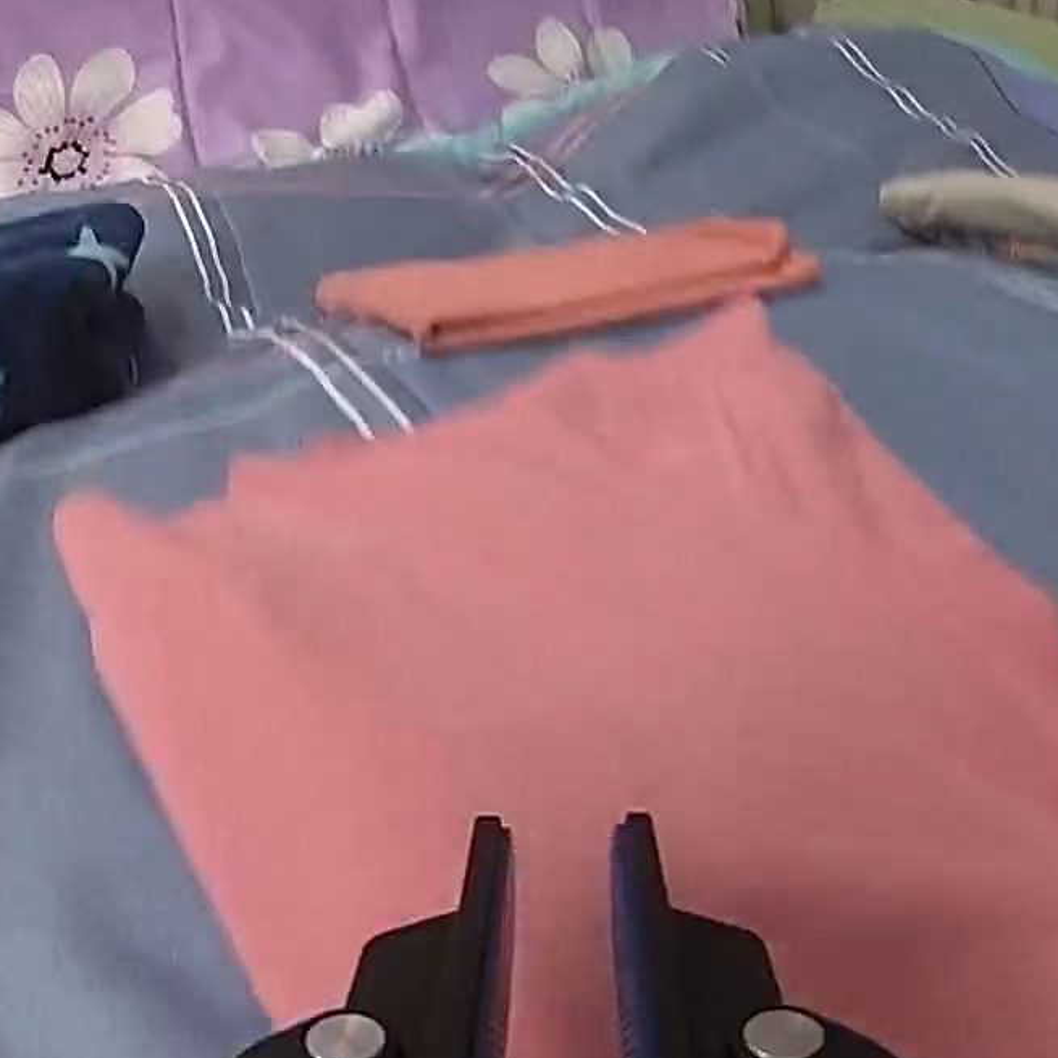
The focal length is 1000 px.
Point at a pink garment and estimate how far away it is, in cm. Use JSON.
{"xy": [658, 583], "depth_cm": 25.7}
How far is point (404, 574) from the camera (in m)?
0.260
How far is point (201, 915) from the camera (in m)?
0.192
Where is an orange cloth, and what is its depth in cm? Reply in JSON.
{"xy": [532, 291], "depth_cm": 41.8}
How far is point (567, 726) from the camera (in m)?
0.219
